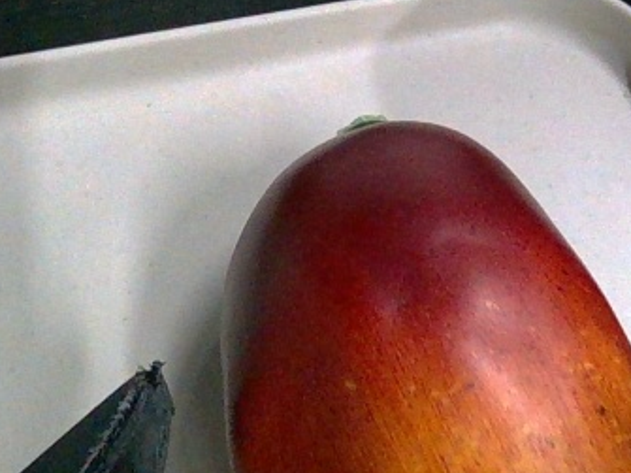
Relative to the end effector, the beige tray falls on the left.
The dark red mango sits 0.012 meters from the gripper's fingertips.
